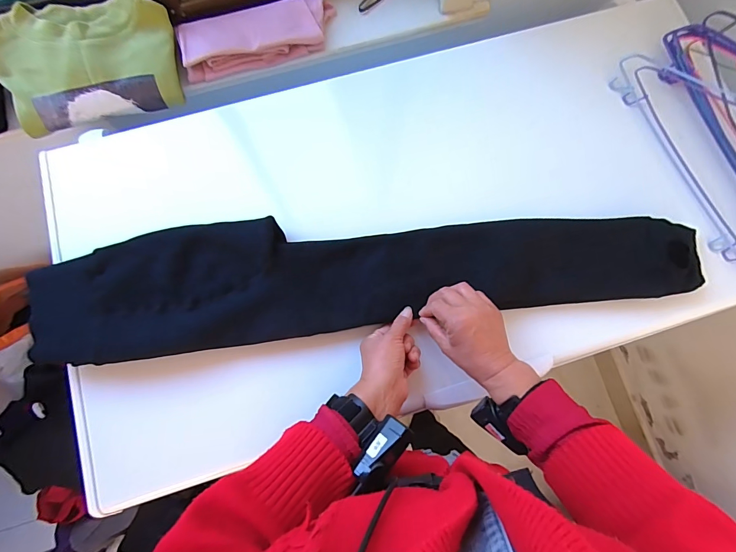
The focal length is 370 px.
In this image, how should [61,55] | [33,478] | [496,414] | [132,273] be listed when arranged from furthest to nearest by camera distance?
[33,478], [61,55], [132,273], [496,414]

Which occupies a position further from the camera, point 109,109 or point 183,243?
point 109,109

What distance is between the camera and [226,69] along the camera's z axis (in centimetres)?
65.7

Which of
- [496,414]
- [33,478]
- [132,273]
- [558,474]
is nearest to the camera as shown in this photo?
[558,474]

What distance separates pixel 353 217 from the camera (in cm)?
147.2

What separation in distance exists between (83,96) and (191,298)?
1.334ft

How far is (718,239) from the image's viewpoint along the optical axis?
0.573 meters

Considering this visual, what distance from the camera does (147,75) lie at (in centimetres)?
61.3

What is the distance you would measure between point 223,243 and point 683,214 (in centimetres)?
73.8

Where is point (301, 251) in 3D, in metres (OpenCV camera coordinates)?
(-0.096, -0.035, 0.529)

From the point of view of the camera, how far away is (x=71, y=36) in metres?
0.595

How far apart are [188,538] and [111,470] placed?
1.065 feet

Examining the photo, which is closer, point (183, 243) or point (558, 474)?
point (558, 474)

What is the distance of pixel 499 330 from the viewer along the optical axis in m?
0.460

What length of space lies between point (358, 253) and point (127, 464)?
18.43 inches

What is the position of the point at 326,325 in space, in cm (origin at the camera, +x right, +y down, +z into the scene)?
(-5.9, 7.0, 51.6)

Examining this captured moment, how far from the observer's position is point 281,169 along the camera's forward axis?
1321mm

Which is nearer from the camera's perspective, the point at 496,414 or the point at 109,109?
the point at 496,414

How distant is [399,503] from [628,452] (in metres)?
0.220

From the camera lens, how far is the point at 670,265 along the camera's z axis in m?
0.532

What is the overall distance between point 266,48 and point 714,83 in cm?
75.4

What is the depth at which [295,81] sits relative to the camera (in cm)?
73.9

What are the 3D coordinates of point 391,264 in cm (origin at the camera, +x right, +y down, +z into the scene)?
(3.4, -1.7, 53.1)
